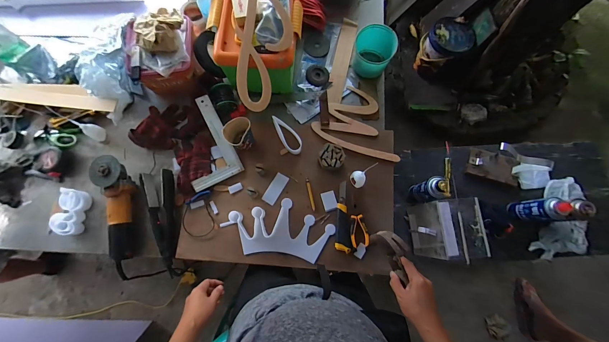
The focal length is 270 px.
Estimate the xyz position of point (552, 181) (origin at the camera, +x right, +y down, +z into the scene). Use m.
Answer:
(0.883, 0.039, 0.957)

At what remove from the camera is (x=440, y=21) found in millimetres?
1355

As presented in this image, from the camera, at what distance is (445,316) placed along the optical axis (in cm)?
138.8

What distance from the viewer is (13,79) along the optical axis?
90.8 centimetres

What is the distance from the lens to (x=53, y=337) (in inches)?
46.62

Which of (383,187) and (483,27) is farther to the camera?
(483,27)

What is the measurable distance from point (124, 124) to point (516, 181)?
1.33 metres

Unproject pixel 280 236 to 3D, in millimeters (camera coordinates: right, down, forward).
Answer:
(-66, 178, 734)

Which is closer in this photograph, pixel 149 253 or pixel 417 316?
pixel 417 316

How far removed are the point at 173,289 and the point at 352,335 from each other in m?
1.35

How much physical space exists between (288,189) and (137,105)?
1.859ft

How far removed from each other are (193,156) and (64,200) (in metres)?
0.37

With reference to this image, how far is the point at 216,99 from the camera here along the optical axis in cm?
81.4

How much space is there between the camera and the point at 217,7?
0.71m

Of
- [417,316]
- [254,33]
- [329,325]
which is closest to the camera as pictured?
[329,325]

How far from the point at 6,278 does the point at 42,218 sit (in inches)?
35.22

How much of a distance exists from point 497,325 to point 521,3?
1.55 m

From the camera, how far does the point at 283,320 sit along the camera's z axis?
0.43 m

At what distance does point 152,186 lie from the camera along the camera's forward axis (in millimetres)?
776

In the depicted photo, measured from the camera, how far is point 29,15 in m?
0.97

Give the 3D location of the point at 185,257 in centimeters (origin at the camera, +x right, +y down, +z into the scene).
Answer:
(-32.5, 23.7, 73.4)

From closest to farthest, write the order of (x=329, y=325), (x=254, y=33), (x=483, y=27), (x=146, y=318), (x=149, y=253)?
(x=329, y=325) → (x=254, y=33) → (x=149, y=253) → (x=483, y=27) → (x=146, y=318)

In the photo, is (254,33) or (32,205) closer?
(254,33)
